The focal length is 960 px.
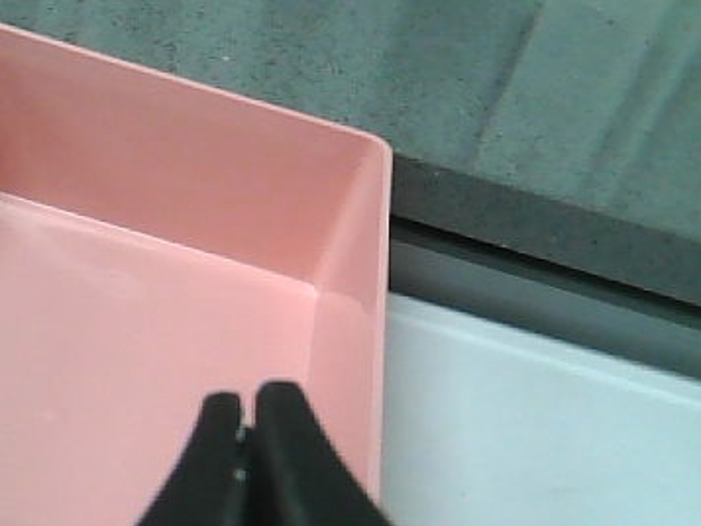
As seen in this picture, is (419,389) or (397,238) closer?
(419,389)

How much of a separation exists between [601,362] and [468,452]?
5.46 inches

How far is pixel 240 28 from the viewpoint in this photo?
0.60 metres

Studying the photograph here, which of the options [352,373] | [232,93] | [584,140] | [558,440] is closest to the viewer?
[352,373]

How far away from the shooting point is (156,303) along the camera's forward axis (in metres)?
0.50

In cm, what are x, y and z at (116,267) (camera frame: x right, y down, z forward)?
(-12.6, 0.3, 51.6)

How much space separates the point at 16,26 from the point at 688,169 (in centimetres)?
41.3

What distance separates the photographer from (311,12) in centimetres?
65.4

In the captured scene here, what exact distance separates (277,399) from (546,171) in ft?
1.55

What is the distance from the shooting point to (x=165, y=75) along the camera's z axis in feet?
1.61

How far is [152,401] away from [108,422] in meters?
0.03

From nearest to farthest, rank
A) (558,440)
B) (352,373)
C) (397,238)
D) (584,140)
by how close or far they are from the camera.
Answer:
(352,373), (558,440), (397,238), (584,140)

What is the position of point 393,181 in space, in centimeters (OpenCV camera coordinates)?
(2.4, -4.5, 53.4)

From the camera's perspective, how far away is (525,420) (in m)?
0.53

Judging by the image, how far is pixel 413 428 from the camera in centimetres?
50.0

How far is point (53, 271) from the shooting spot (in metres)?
0.50

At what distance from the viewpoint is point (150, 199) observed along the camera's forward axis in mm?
532

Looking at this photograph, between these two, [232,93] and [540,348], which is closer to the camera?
[232,93]

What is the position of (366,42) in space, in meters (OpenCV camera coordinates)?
(0.011, -0.147, 0.642)

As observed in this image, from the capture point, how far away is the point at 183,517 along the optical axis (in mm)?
84

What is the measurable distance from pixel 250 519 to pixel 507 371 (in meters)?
0.48

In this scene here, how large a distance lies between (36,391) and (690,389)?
383 millimetres

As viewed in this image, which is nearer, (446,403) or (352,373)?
(352,373)
